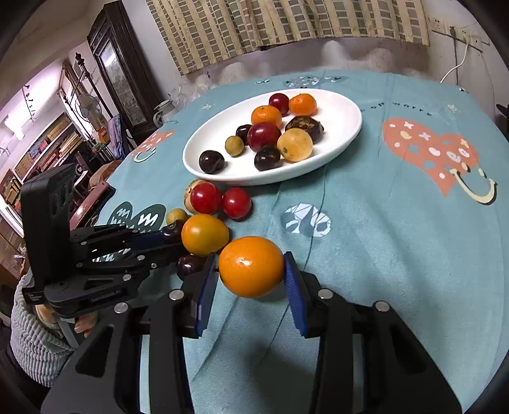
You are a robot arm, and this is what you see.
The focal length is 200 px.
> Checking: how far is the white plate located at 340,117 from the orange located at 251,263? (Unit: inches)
Estimated: 9.4 in.
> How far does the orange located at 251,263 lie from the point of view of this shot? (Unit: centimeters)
I'd say 10.1 cm.
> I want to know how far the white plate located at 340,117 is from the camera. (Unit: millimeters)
I'd estimate 233 mm.
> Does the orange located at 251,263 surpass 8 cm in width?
No.
